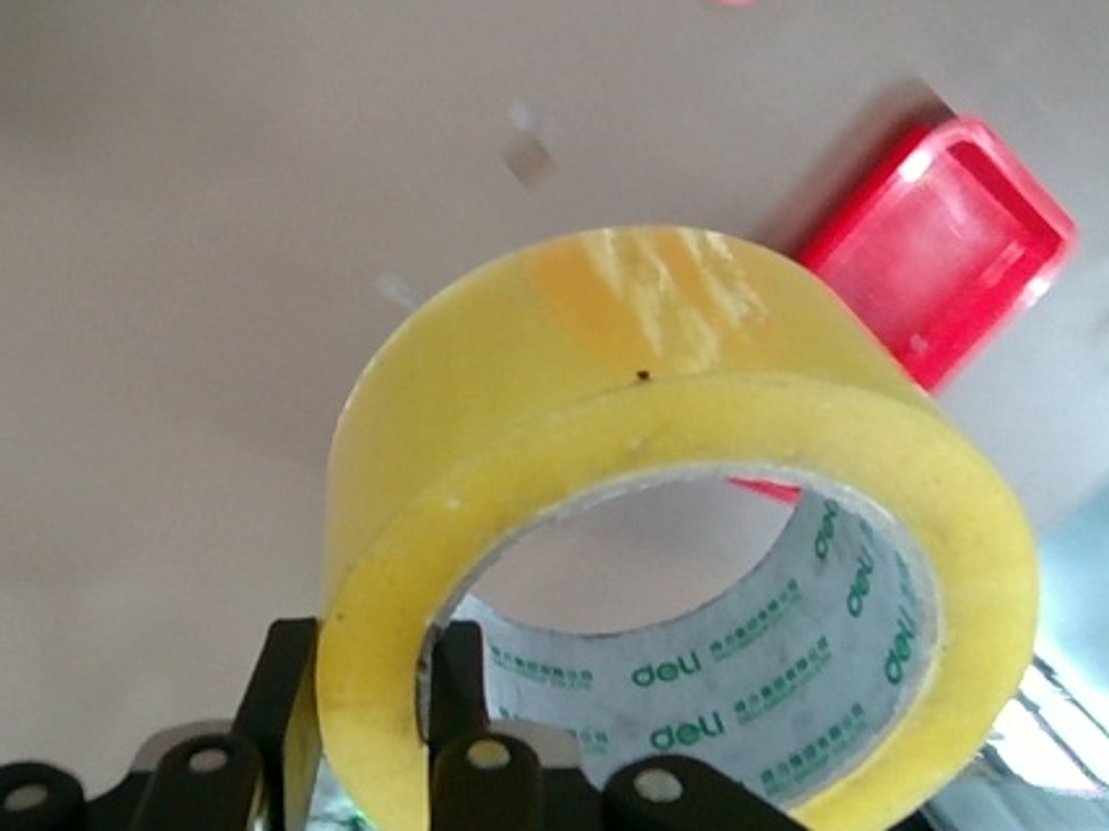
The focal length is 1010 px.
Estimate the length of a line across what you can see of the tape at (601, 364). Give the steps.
True span ≈ 10.4 cm
Edge pixels: (327, 541), (1028, 537)
Span in the image = √((1028 − 327)² + (541 − 537)²) = 701 px
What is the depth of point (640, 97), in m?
0.598
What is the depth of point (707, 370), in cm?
13.2
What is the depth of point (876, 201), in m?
0.700
